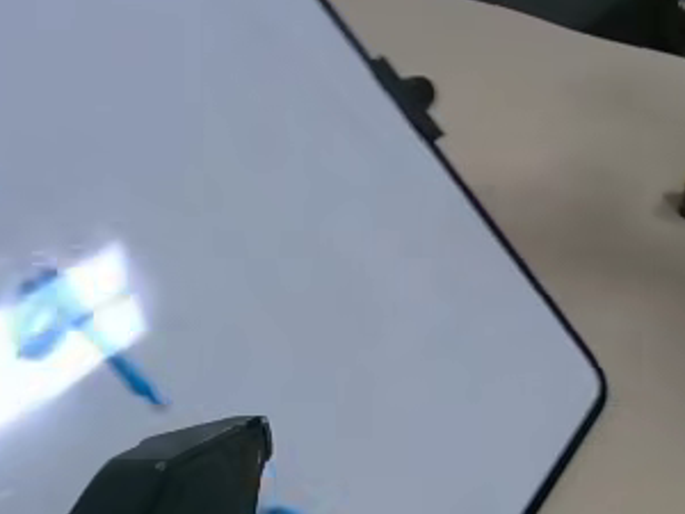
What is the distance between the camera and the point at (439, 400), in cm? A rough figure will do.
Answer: Approximately 24 cm.
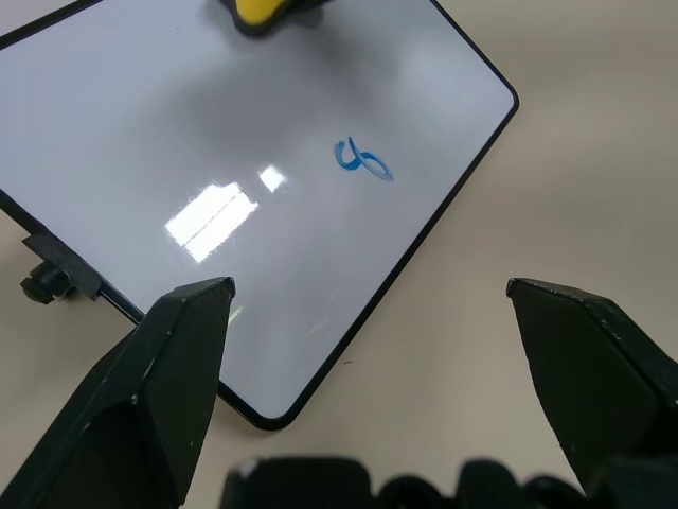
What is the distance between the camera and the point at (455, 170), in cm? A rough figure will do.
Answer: Approximately 24 cm.
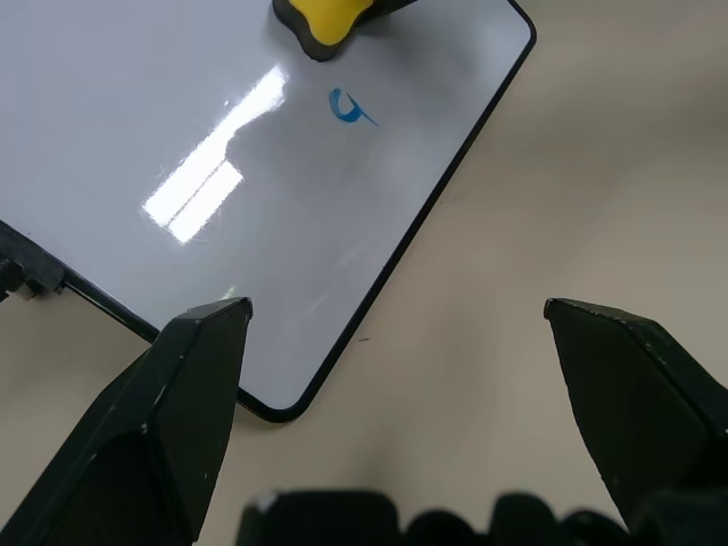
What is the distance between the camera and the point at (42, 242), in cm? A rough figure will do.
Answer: Approximately 14 cm.
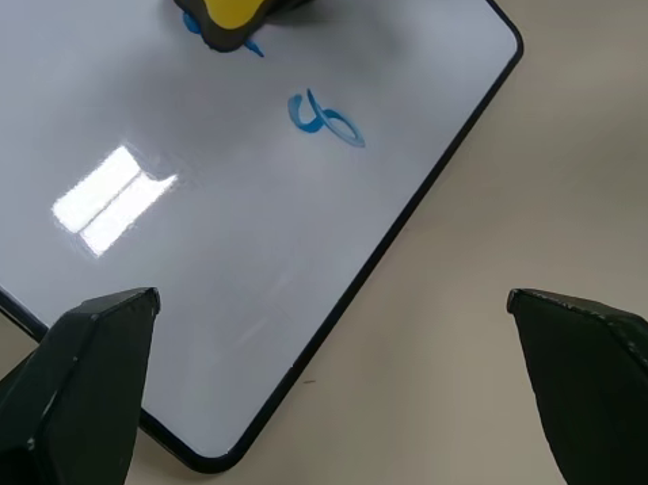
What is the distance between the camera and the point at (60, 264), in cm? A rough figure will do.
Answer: Approximately 15 cm.
